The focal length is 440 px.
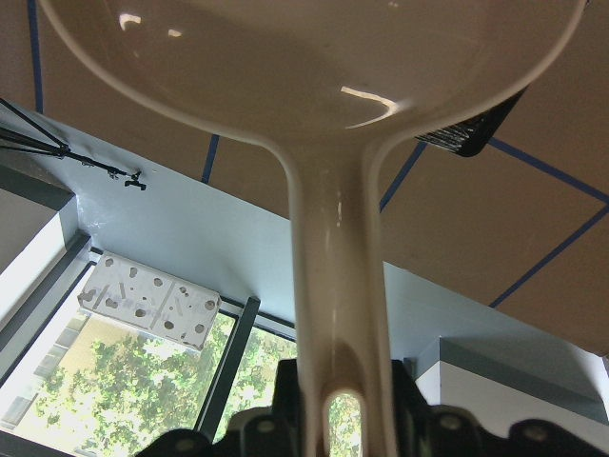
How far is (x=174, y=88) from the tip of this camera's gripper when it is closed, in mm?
141

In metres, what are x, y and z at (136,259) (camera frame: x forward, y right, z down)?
(2.087, -0.806, 0.138)

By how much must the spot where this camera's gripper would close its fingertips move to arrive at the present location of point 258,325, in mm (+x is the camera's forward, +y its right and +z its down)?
(1990, -249, 405)

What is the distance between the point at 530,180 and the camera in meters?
0.53

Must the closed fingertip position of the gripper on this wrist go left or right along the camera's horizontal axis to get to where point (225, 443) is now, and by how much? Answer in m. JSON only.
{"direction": "left", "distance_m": 0.033}

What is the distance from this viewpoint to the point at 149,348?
2.01 meters

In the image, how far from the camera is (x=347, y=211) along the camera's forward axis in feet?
0.47

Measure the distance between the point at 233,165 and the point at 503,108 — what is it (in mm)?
349

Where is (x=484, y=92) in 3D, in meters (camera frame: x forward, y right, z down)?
(0.168, 0.068, -0.052)

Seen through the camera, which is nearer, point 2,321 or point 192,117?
point 192,117

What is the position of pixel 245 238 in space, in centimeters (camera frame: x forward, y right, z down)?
(182.7, -25.3, 3.4)

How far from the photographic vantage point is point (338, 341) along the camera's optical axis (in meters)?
0.14

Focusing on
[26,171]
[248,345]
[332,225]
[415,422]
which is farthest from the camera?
[248,345]

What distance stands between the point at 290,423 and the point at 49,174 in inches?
79.51

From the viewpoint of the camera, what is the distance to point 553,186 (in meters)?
0.52

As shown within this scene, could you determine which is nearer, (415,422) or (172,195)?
(415,422)

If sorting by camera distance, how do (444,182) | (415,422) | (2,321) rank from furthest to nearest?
(2,321), (444,182), (415,422)

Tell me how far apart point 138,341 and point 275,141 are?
208.5 cm

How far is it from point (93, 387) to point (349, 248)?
209.6 cm

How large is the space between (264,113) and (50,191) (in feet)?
6.46

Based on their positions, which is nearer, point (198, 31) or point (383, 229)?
point (198, 31)

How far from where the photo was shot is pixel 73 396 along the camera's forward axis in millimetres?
1860

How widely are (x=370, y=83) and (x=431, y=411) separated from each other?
0.458 feet

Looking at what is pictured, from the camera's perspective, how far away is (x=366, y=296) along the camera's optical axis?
0.14 meters

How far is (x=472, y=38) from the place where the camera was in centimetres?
18.9

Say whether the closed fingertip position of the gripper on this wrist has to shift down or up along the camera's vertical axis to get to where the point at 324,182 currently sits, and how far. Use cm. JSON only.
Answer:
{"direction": "up", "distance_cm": 7.3}

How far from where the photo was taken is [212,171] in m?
0.61
